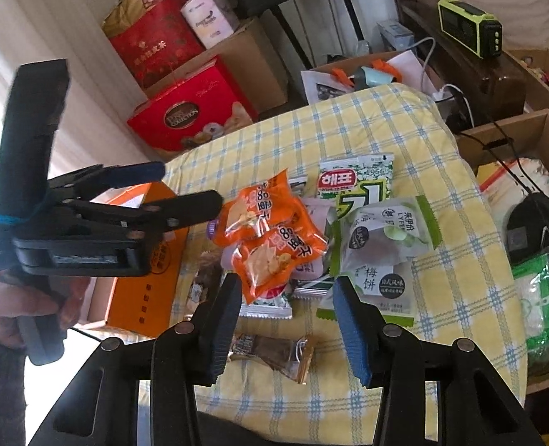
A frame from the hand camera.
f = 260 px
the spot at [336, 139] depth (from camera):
284 mm
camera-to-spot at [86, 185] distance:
153 mm
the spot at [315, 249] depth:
168 mm
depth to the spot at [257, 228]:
204 mm
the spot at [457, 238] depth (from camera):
167 mm
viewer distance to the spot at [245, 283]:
195 mm
